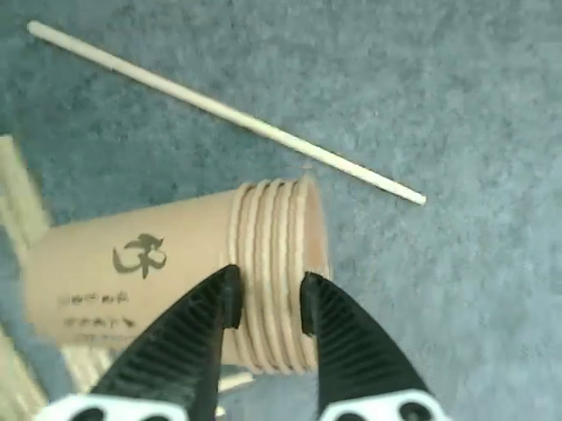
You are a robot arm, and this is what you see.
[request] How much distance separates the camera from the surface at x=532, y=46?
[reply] 18.6 cm
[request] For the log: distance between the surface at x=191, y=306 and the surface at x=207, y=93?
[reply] 11.2 cm
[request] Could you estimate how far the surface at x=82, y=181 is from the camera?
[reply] 19.0 cm
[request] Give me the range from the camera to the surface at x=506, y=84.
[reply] 18.8 cm
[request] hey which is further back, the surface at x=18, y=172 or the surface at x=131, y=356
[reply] The surface at x=18, y=172
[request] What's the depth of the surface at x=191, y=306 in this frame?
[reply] 10.7 cm
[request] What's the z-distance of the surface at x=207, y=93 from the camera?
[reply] 18.4 cm
